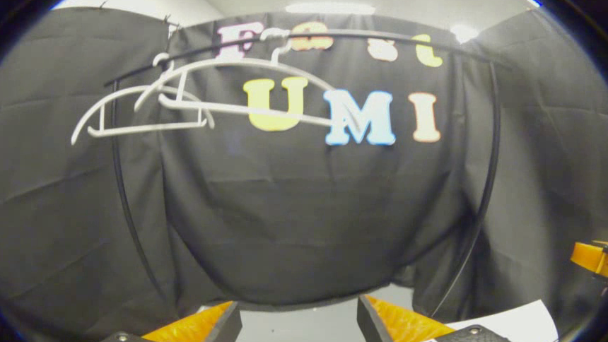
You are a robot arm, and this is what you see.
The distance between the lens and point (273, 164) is 115 cm.
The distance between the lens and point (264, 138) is 115 cm.
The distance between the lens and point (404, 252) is 127 cm.
